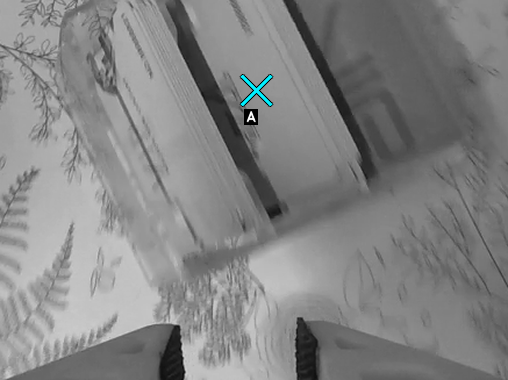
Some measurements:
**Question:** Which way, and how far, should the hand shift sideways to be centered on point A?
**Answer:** right by 0.7 cm

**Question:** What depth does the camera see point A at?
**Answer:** roughly 15.3 cm

